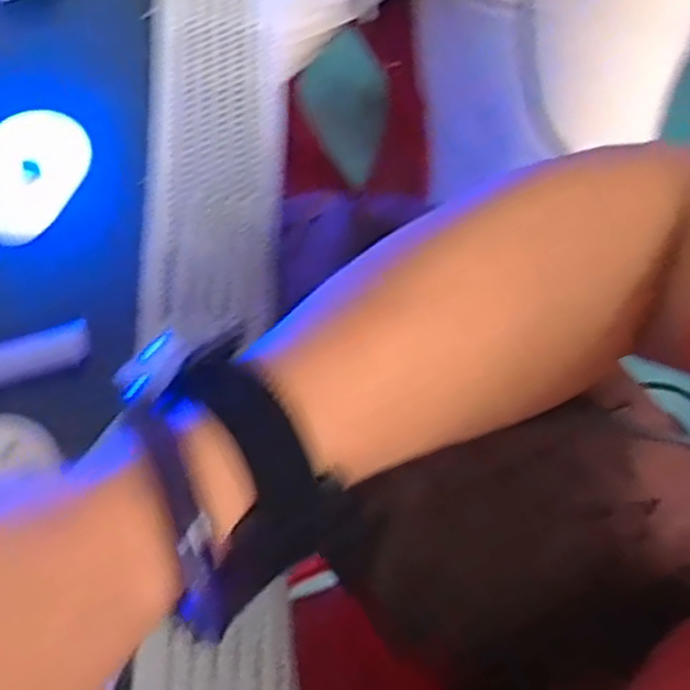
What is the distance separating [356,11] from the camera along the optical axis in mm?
641

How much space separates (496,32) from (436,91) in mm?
73

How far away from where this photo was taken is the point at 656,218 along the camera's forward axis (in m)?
0.260

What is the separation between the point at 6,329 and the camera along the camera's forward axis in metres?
0.331

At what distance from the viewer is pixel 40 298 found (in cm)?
33.8

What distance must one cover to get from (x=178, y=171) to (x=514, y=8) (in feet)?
0.980

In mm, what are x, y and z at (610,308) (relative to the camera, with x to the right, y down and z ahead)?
(80, -12, 255)

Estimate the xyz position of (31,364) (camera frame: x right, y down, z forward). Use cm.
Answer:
(-12.3, 0.7, 31.2)

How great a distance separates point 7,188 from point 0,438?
111 millimetres

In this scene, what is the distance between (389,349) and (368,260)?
1.63 inches

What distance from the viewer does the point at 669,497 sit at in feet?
1.245

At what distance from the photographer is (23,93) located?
0.378m

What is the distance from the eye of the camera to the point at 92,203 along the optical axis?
0.350m

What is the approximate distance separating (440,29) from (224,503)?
19.53 inches

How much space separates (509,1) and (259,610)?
16.90 inches

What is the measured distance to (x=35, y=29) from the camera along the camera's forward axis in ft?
1.284

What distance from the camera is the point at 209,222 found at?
1.160 ft

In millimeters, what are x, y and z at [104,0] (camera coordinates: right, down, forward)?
(-124, -177, 397)
